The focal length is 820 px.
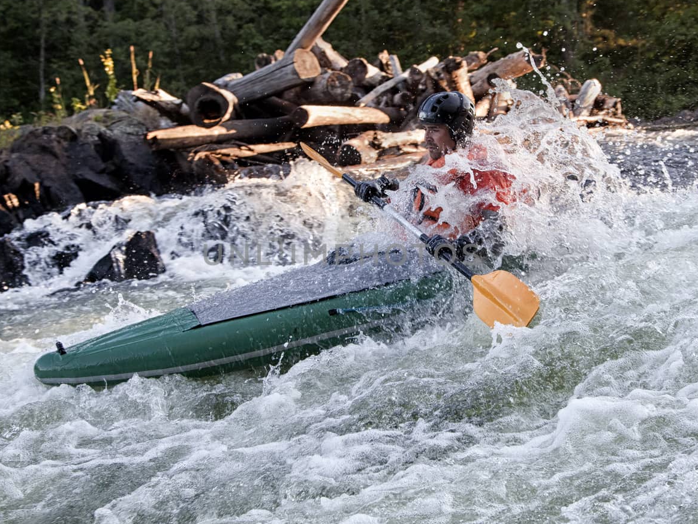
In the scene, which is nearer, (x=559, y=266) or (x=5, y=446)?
(x=5, y=446)

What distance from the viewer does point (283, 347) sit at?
4.05 m

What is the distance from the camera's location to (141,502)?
3.03m

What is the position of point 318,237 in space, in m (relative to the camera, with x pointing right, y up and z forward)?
(-0.27, 0.22, 7.37)

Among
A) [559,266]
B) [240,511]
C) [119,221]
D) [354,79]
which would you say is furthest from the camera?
[354,79]

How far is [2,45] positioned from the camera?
17.0m

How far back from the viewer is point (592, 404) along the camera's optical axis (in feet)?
10.5

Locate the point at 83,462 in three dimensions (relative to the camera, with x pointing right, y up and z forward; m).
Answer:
(-1.12, -0.84, 3.43)

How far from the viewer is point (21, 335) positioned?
5.47 m

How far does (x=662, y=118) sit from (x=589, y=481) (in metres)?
11.7

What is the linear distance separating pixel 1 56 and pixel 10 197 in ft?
33.6

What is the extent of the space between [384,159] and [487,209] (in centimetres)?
470

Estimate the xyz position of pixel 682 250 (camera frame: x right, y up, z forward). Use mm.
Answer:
(1997, 69, 4930)

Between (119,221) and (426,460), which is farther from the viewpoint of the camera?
(119,221)

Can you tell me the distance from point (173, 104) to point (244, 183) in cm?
130

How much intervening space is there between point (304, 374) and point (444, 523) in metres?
1.48

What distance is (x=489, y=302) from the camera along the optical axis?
379 cm

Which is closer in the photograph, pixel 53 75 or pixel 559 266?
pixel 559 266

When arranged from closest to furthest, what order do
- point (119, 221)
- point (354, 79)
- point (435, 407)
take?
point (435, 407) → point (119, 221) → point (354, 79)

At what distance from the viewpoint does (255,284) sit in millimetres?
4473

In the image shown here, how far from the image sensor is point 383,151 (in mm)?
8834

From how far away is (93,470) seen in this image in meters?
3.35

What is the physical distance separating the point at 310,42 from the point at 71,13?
10192mm
